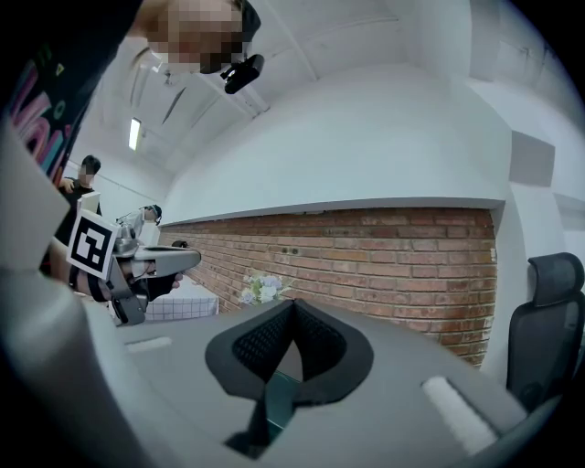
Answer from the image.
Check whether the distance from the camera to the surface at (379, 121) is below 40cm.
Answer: no
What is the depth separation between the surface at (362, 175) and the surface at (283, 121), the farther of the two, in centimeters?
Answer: The gap is 46.2cm.
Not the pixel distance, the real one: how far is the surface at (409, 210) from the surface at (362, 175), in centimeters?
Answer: Estimated: 27.9cm.
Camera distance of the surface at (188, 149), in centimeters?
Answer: 222.2cm.
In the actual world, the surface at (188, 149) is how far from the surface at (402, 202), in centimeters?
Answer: I'd say 356.1cm.
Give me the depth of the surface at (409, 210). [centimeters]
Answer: It's roughly 52.8cm from the lens.
